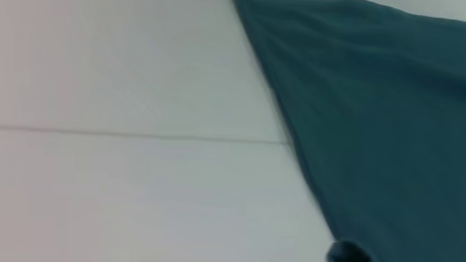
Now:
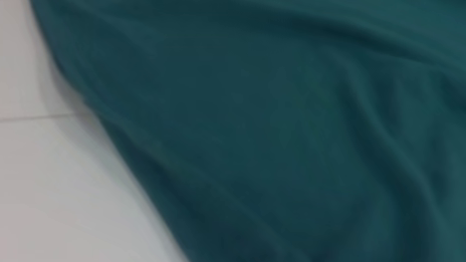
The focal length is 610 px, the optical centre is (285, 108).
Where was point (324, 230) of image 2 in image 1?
out of view
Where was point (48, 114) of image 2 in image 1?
[281, 142]
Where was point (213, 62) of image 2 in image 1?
[401, 116]
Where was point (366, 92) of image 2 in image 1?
out of view
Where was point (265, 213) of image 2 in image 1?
[461, 249]
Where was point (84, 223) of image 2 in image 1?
[321, 232]
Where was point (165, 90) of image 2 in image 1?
[366, 135]
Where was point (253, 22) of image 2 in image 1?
[430, 85]
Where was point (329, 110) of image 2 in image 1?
out of view
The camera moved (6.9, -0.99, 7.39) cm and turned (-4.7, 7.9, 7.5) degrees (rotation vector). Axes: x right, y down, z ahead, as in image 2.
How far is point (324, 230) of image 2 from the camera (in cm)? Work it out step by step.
In image 1: out of view, so can't triangulate
Depth ≈ 29.6 cm
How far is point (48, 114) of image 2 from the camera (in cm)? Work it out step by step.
In image 1: (281, 142)
Lens distortion: small
With the camera's turn undone = (281, 142) rotated by (4.7, -7.9, -7.5) degrees = (198, 98)
Parallax in x = 198 - 48 = 150 px
Pixels from centre = 198 - 285 = -87 px
Depth = (focal length * move right - pixels from centre * move ahead) / parallax = (610 * 6.9 - (-87) * 7.39) / 150 = (4209 - (-642.93)) / 150 = 4851.93 / 150 = 32.3 cm
